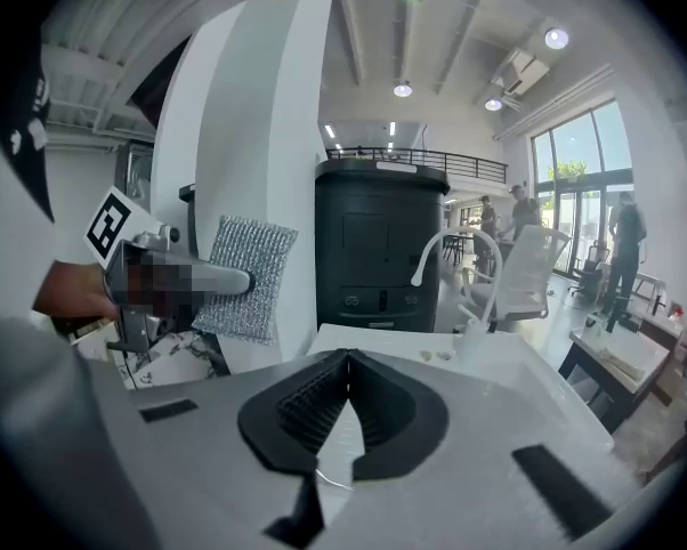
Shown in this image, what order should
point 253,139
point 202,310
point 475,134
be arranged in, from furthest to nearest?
point 475,134, point 253,139, point 202,310

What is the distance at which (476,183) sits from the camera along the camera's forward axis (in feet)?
14.30

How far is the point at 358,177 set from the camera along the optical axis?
48.0 centimetres

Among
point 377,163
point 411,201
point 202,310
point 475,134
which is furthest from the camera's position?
point 475,134

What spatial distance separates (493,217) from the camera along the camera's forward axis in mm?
3299

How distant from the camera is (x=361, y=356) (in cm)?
10.0

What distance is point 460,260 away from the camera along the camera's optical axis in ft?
12.15

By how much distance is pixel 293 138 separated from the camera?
0.31 meters

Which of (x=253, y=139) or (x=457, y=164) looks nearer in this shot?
(x=253, y=139)

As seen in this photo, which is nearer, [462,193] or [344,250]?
[344,250]

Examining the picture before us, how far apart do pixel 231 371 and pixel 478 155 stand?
7325 mm

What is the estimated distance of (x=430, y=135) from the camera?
4.24 m

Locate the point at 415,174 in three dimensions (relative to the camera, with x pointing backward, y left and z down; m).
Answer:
(-0.445, -0.219, -0.305)

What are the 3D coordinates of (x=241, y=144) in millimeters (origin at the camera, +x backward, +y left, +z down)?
(-239, 190, -235)

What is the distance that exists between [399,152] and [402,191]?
20.561 feet

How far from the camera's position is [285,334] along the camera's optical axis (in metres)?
0.38

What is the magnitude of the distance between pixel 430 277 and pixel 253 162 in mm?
650

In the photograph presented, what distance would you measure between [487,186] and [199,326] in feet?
23.29

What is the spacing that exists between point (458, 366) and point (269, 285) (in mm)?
509

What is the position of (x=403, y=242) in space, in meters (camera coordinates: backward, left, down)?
(-0.561, -0.205, -0.111)

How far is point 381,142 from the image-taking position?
492.4 centimetres

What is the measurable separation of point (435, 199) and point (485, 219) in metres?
4.27

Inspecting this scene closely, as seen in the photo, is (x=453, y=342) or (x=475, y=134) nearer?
(x=453, y=342)
